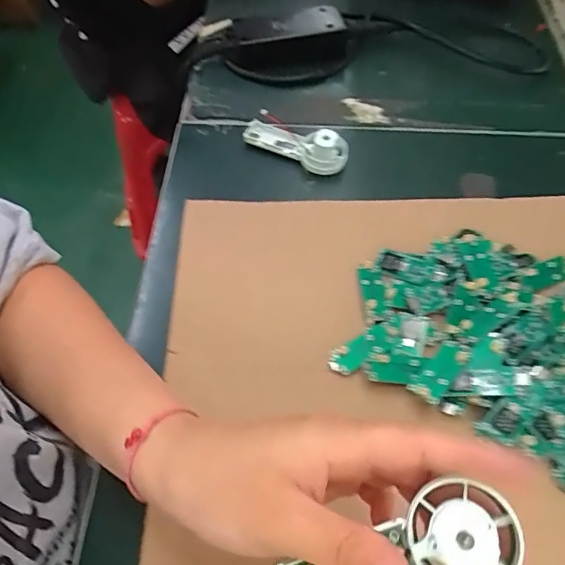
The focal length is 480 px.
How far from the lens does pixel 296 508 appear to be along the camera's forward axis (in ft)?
0.586

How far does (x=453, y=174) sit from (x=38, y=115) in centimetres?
160.6

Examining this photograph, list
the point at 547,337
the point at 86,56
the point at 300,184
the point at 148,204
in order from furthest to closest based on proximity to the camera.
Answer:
the point at 148,204
the point at 86,56
the point at 300,184
the point at 547,337

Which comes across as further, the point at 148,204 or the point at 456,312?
the point at 148,204

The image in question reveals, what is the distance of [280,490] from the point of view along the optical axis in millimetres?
181

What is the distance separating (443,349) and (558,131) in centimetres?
27.1

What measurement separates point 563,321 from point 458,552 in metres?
0.217

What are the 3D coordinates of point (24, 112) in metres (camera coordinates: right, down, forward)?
(-0.873, -0.577, 1.626)

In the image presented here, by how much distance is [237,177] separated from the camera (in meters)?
0.457

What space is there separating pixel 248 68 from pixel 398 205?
0.740ft

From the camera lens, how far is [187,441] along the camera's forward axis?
0.206 metres

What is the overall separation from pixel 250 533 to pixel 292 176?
31.5 cm

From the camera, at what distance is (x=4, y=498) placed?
23.4 cm

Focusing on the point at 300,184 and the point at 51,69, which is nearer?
the point at 300,184

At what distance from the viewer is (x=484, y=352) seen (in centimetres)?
31.3

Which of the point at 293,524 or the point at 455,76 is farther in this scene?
the point at 455,76

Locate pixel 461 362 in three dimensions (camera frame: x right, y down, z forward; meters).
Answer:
(0.116, 0.052, 0.310)

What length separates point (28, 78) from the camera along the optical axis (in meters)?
1.584

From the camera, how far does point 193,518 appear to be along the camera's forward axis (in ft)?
0.608

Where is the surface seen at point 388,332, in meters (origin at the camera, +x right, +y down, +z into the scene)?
(0.073, 0.034, 0.332)

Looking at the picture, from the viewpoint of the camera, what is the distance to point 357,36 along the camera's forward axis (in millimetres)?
491

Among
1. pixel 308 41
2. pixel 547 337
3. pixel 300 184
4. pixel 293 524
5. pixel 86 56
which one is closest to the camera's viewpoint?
pixel 293 524

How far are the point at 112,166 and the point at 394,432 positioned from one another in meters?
1.649
